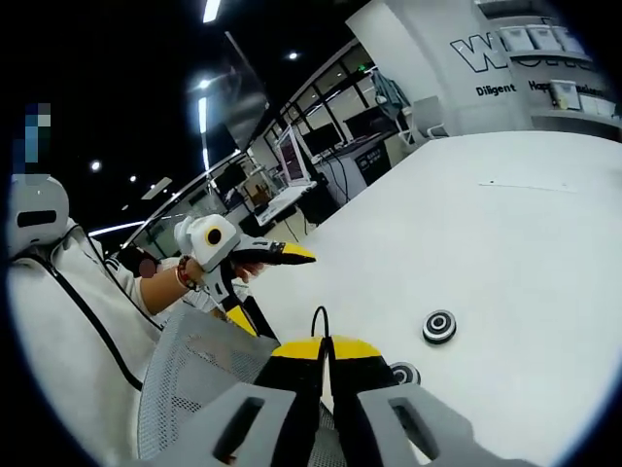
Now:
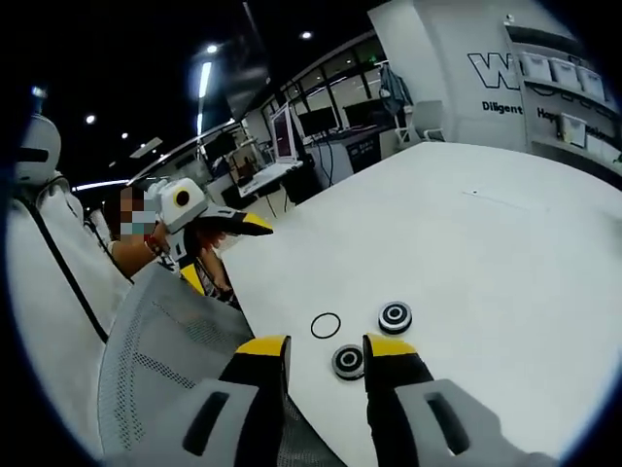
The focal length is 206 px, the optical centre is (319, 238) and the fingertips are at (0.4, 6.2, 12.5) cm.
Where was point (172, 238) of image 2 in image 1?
[209, 277]
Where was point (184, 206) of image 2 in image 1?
[217, 244]
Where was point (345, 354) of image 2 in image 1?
[395, 372]
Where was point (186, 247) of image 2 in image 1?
[225, 286]
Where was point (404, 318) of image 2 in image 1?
[449, 326]
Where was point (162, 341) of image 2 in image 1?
[202, 381]
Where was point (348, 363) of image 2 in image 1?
[399, 381]
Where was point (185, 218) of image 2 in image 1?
[219, 255]
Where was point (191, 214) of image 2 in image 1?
[225, 250]
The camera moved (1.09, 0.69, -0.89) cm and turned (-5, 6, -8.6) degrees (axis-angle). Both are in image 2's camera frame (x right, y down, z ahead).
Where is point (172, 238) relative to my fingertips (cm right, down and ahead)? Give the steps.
In image 1: (209, 277)
Lens distortion: too large to triangulate
Depth ≈ 25.0 cm
Right of the camera ≈ -22.0 cm
Down from the camera ≈ 0.0 cm
Offset = (right, down, depth) − fingertips = (-22.0, 0.0, 25.0) − (0.4, 6.2, 12.5) = (-22.4, -6.2, 12.5) cm
Between the fingers? no
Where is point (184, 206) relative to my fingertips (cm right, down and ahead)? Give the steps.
In image 1: (217, 244)
Lens distortion: too large to triangulate
Depth ≈ 25.2 cm
Right of the camera ≈ -19.9 cm
Down from the camera ≈ -4.7 cm
Offset = (right, down, depth) − fingertips = (-19.9, -4.7, 25.2) − (0.4, 6.2, 12.5) = (-20.3, -10.9, 12.7) cm
Between the fingers? no
